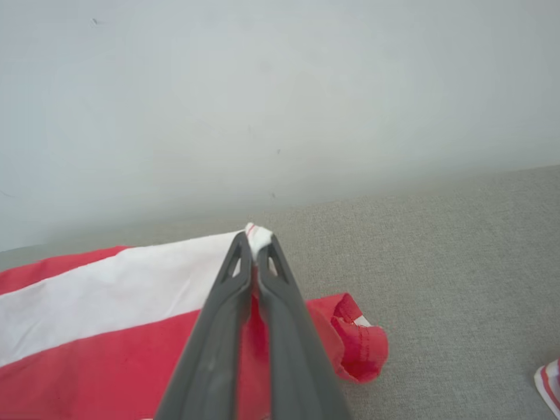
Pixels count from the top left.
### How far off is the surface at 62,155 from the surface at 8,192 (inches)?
8.0 in

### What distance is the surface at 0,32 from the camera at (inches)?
13.2 in

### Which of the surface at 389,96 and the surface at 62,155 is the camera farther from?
The surface at 62,155

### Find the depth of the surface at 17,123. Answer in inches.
16.9 in

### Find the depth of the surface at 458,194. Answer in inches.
13.4 in

